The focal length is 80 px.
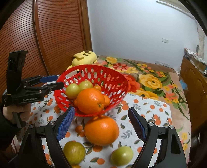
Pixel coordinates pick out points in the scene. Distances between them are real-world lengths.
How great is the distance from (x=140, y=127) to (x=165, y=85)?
0.959 metres

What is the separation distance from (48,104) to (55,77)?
0.568ft

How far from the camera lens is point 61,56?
0.861m

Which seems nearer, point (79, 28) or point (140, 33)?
point (79, 28)

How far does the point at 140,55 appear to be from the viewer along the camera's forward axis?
1754mm

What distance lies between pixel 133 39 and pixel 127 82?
6.163ft

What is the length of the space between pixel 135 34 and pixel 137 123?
6.627 feet

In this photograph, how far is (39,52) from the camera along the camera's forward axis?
0.607 meters

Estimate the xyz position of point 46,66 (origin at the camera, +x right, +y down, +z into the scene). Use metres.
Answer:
(-0.611, -0.211, 0.711)

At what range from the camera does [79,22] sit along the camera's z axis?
895 mm

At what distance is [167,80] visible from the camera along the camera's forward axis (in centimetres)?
77.3

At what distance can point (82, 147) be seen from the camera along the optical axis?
0.482 ft

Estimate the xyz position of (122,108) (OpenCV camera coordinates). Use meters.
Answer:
(0.076, 0.082, 0.274)

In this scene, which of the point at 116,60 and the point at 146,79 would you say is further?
the point at 116,60

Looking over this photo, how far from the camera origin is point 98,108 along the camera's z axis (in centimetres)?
19.2

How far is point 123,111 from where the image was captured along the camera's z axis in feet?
0.870

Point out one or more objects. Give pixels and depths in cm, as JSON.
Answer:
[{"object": "slatted wooden door", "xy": [51, 38], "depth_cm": 64.5}, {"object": "floral blanket", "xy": [148, 80], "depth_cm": 82.3}, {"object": "red perforated basket", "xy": [90, 66], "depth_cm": 34.1}]

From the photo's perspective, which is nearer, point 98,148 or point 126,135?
point 98,148
